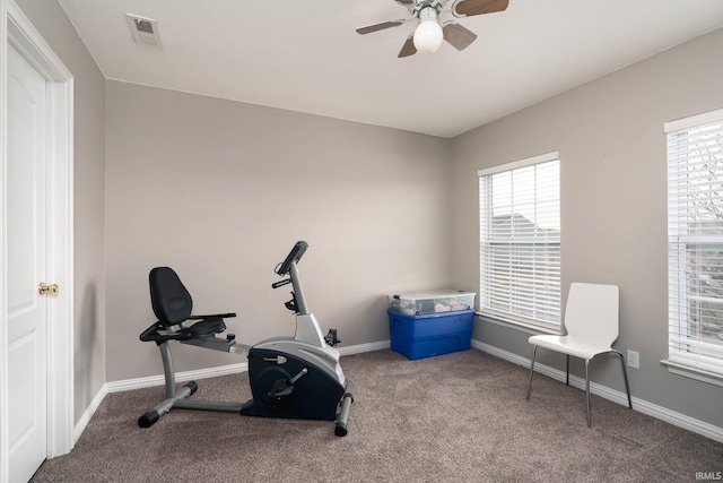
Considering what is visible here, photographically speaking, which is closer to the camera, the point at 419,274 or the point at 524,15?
the point at 524,15

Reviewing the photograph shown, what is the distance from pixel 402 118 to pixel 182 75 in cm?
216

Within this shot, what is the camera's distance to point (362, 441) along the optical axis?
2.08m

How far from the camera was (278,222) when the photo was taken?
3.39 m

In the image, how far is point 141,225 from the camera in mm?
2871

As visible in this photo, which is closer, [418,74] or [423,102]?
[418,74]

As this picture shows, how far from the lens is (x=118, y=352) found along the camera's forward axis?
9.14 ft

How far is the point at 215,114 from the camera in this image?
3135mm

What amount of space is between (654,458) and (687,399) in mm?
614

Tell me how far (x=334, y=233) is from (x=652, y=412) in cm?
299

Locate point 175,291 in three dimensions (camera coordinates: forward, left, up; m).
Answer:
(2.51, 1.40, -0.37)

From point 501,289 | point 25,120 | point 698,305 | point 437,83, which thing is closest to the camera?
point 25,120

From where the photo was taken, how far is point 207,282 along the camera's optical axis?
308 cm

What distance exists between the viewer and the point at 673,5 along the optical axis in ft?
6.25

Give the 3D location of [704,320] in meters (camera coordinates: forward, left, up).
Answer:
(2.20, -2.25, -0.52)

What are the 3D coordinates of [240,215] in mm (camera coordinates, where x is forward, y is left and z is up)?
(3229, 1173, 251)

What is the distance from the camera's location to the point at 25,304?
1.70 meters

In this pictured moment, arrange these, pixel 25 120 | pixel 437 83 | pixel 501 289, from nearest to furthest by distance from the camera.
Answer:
1. pixel 25 120
2. pixel 437 83
3. pixel 501 289

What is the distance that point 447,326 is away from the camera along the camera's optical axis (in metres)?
3.74

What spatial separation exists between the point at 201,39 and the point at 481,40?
74.9 inches

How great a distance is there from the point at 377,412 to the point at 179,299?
5.57 feet

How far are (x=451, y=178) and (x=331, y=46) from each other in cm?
254

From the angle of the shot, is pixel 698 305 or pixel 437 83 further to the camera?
pixel 437 83
